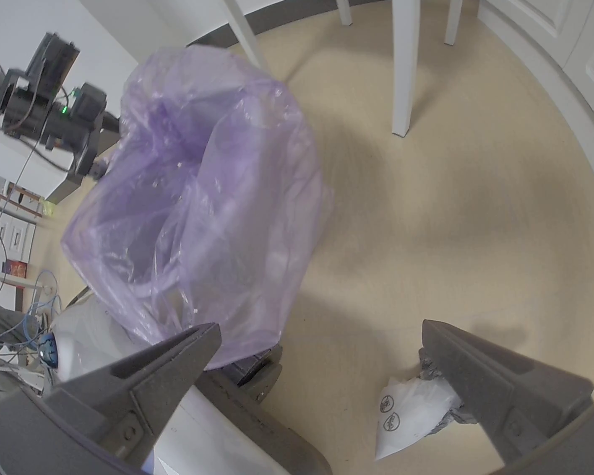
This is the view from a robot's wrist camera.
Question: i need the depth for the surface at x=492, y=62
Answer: 30.2 cm.

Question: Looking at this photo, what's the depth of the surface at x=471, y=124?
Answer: 30.2 cm.

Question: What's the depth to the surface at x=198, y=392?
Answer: 14.5 cm.

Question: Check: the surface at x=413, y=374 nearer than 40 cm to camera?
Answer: Yes.

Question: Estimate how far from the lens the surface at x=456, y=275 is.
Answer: 26.9 cm.

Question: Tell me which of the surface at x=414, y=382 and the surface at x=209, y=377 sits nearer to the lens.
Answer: The surface at x=209, y=377.

